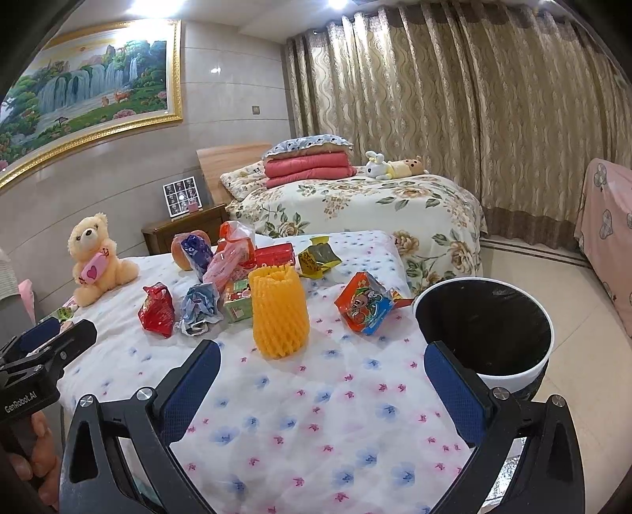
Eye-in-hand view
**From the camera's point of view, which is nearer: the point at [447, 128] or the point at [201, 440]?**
The point at [201, 440].

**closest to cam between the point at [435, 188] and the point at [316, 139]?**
The point at [435, 188].

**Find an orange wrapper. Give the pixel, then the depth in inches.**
[365, 308], 9.6 in

